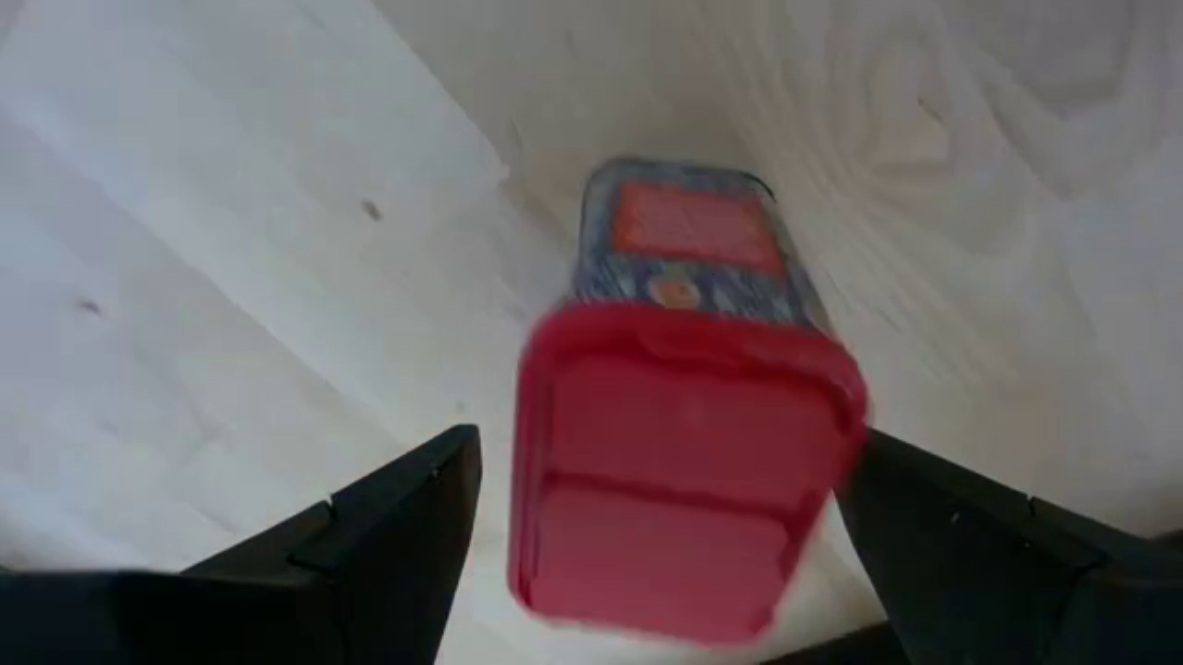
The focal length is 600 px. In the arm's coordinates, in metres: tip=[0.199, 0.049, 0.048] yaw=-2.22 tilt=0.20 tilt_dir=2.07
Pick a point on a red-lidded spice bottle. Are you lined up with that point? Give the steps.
Red-lidded spice bottle: at (682, 460)
Where the gripper would land: (651, 442)
Error right in the image ≈ 0.005 m
Error up in the image ≈ 0.014 m, ignoring height (the point only appears below the landing spot because of the viewpoint)
Image right, in the arm's axes = (cos(yaw), sin(yaw)) = (cos(-2.22), sin(-2.22)) = (-0.605, -0.797)
Image up, in the arm's axes = (-sin(yaw), cos(yaw)) = (0.797, -0.605)
Move = error right × image right + error up × image up = 0.005 × (-0.605, -0.797) + 0.014 × (0.797, -0.605) = (0.008, -0.012) m
Target = tip + move = (0.199, 0.049) + (0.008, -0.012) = (0.207, 0.037) m
Length of the move = √(0.008² + (-0.012)²) = 0.014 m
Lined up (within 0.02 m)? 0.014 < 0.02, so yes
